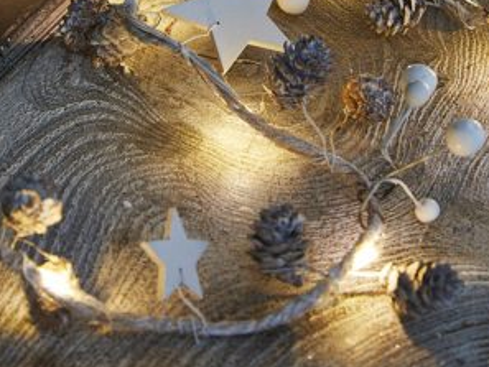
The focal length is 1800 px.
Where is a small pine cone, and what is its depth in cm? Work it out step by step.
Pixel: (280, 244)
Endpoints: (275, 204), (285, 282)
Apparent span = sqrt((285 - 275)**2 + (282 - 204)**2) = 79 px
Actual span ~ 3.1 cm
Distance = focal length * actual span / apparent span = 1800 * 3.1 / 79 = 70.6 cm
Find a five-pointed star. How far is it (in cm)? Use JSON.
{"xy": [232, 13], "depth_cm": 78.8}
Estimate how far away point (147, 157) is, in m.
0.768
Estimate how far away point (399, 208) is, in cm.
75.2
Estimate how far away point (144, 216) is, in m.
0.746
